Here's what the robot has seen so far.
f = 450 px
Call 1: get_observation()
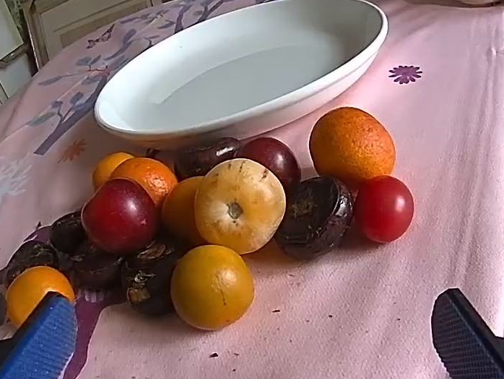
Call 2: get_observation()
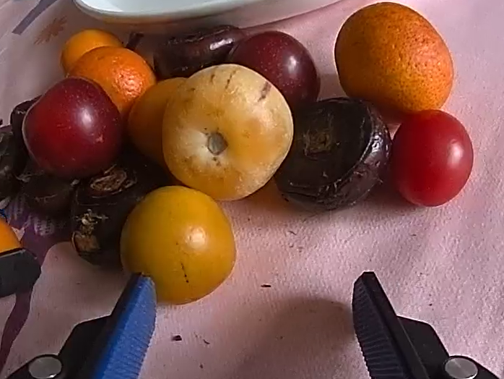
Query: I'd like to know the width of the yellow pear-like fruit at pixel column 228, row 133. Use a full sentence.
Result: Measured across, the yellow pear-like fruit at pixel column 228, row 133 comes to 4.2 cm.
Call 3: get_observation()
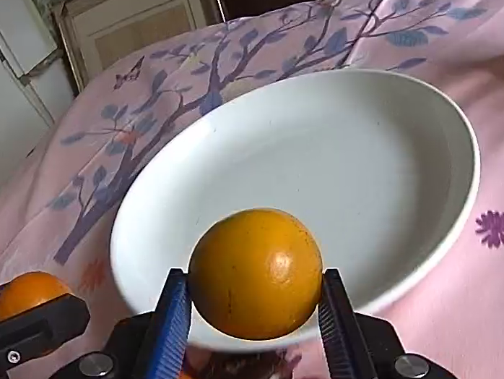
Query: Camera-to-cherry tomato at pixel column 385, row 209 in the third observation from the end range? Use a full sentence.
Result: The picture puts the cherry tomato at pixel column 385, row 209 in the third observation from the end at a depth of 19.4 cm.
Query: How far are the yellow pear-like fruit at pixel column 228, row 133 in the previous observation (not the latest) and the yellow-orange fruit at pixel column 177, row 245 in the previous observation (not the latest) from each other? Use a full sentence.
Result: The real-world distance between the yellow pear-like fruit at pixel column 228, row 133 in the previous observation (not the latest) and the yellow-orange fruit at pixel column 177, row 245 in the previous observation (not the latest) is approximately 3.6 cm.
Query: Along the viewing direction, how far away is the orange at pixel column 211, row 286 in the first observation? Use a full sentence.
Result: Relative to the camera, the orange at pixel column 211, row 286 in the first observation sits at a depth of 18.0 cm.
